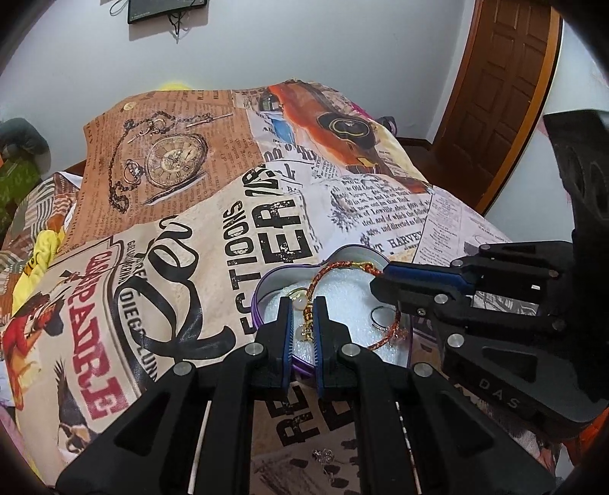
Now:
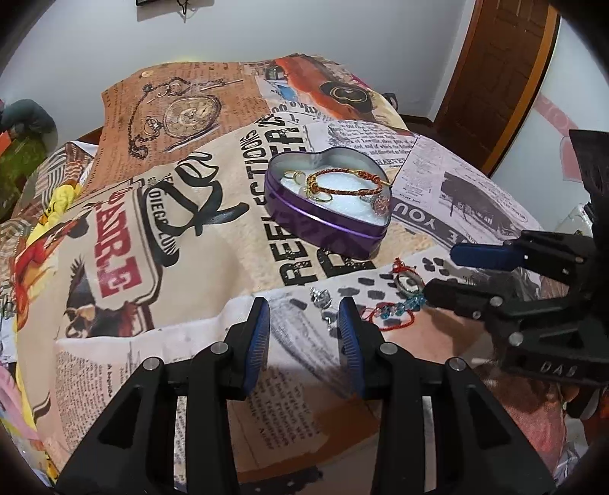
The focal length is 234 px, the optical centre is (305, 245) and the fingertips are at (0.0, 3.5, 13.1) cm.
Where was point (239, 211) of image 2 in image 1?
[224, 344]
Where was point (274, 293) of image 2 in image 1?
[272, 455]
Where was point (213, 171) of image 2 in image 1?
[193, 259]
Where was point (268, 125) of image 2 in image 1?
[257, 192]
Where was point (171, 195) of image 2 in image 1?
[145, 295]
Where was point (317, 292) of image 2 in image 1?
[318, 453]
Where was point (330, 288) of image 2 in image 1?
[332, 443]
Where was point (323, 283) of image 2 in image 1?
[326, 438]
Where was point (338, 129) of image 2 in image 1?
[343, 196]
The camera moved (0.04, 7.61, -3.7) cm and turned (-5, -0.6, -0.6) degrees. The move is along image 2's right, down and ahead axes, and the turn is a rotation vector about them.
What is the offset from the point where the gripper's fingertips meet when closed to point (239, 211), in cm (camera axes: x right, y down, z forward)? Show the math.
Same point in image 1: (224, 344)
Lens distortion: too large to triangulate
Depth ≈ 17.4 cm
Right of the camera = (x - centre x) · depth / focal length = (239 - 305) · 17.4 / 234 = -4.9 cm
Down from the camera = (y - centre y) · depth / focal length = (211 - 245) · 17.4 / 234 = -2.5 cm
Offset = (right, down, depth) - fingertips = (-4.9, -2.5, 17.4) - (0.0, 3.5, 13.1) = (-4.9, -6.0, 4.3) cm
Between the fingers? no
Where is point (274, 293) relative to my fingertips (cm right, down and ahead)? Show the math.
Same point in image 1: (272, 455)
Lens distortion: too large to triangulate
Depth ≈ 13.2 cm
Right of the camera = (x - centre x) · depth / focal length = (274 - 305) · 13.2 / 234 = -1.7 cm
Down from the camera = (y - centre y) · depth / focal length = (293 - 245) · 13.2 / 234 = 2.7 cm
Offset = (right, down, depth) - fingertips = (-1.7, 2.7, 13.2) - (0.0, 3.5, 13.1) = (-1.7, -0.8, 0.1) cm
Between the fingers? yes
